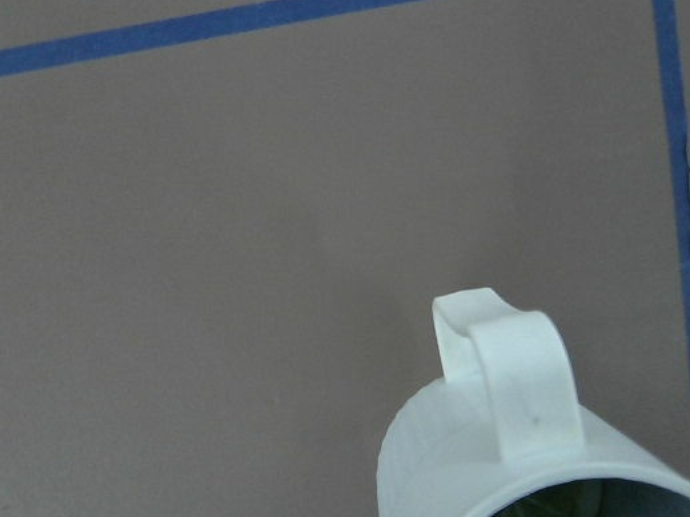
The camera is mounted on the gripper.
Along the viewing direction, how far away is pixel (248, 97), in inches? About 9.9 inches.
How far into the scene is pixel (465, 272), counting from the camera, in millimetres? About 269 millimetres.
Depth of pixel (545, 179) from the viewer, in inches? About 10.5 inches.
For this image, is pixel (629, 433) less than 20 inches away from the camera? Yep.
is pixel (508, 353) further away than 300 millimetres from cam Nope.
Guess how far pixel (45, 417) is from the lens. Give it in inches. About 10.4 inches.
